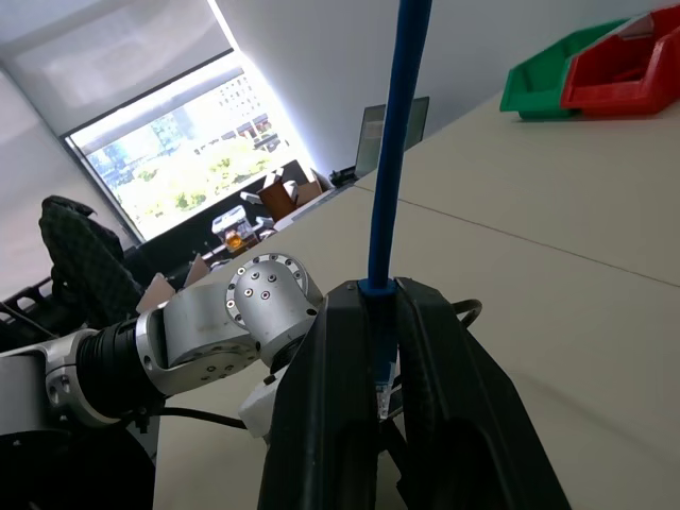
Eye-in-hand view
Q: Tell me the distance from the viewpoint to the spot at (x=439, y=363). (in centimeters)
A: 6.5 cm
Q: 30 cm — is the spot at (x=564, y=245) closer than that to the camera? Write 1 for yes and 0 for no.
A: 0
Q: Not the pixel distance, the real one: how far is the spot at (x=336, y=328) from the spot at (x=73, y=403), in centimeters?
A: 24.2 cm
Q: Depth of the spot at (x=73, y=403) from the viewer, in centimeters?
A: 24.3 cm
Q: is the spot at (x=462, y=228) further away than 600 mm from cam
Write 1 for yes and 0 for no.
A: 0
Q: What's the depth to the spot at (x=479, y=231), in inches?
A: 17.1 in
